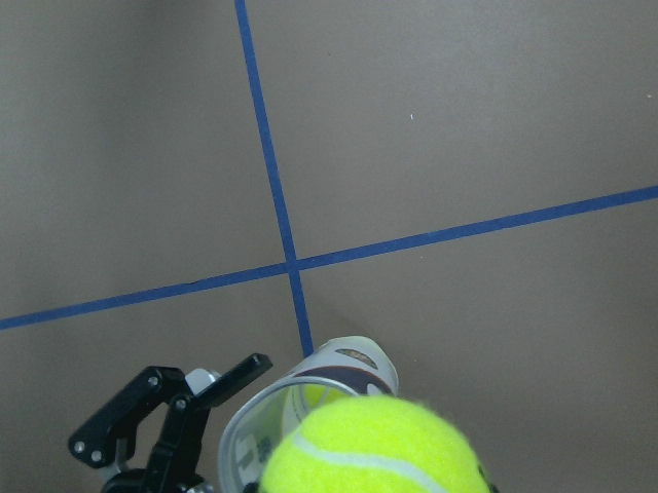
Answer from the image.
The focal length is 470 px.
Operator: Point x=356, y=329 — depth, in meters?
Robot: About 0.410 meters.
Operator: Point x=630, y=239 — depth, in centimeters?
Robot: About 38.2 centimeters.
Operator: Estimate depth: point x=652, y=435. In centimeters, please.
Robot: About 36.9 centimeters.
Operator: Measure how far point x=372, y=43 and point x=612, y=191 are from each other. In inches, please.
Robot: About 9.5 inches.
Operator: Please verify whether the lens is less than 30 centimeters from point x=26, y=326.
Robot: No.
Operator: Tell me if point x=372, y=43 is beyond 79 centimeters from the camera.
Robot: No.
